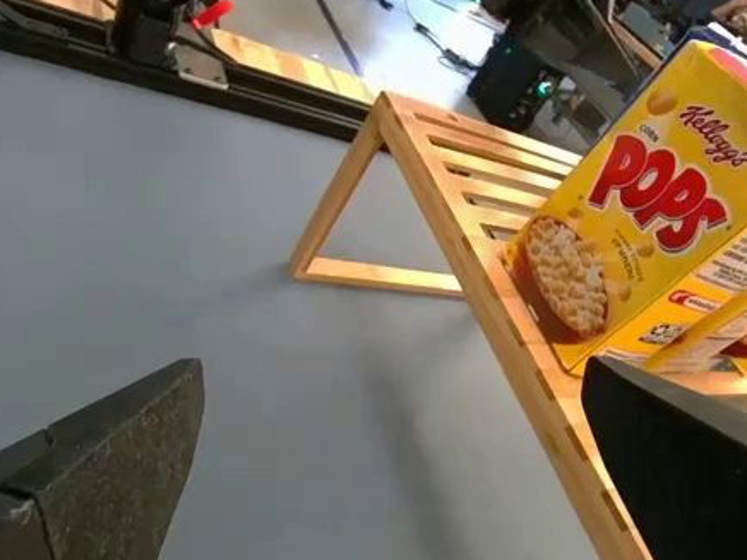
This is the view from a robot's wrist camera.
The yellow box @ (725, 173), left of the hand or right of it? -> right
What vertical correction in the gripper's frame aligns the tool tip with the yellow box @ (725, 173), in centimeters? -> 2.7 up
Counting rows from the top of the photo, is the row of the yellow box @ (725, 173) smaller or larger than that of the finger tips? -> smaller
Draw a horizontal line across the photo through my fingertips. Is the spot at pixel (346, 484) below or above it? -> below
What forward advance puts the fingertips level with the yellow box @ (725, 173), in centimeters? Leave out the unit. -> 9.5
